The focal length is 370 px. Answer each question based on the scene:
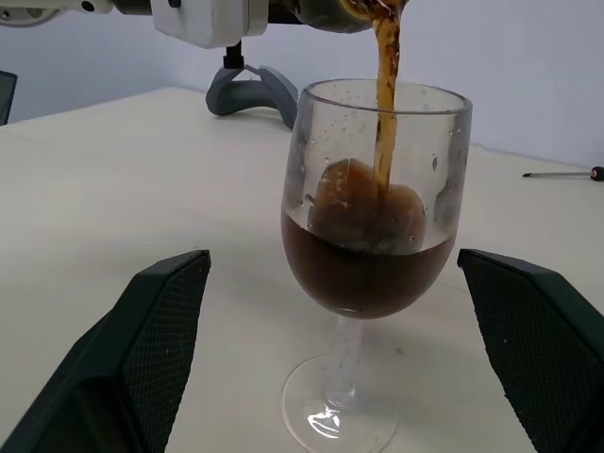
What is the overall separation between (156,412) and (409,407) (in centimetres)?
19.1

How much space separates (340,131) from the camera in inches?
5.10

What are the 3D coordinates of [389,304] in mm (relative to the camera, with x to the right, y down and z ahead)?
(36, 31, 146)

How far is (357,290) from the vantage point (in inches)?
5.60

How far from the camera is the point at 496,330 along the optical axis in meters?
0.085

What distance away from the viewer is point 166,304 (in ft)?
0.234

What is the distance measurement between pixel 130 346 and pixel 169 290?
1.6 centimetres

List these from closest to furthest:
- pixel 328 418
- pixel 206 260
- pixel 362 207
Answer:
pixel 206 260
pixel 362 207
pixel 328 418

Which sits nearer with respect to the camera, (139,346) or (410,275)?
(139,346)

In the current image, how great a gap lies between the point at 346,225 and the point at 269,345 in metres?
0.145

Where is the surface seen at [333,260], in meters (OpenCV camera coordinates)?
(0.014, 0.013, 0.141)

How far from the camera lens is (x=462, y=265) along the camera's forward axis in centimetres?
10.3

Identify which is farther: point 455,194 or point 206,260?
point 455,194

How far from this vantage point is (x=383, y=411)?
0.708 feet

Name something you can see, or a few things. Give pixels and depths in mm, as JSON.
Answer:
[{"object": "drink", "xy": [363, 274], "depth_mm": 139}]

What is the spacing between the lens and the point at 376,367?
0.238 m

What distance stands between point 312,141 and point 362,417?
0.535ft

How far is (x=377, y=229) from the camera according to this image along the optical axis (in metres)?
0.134
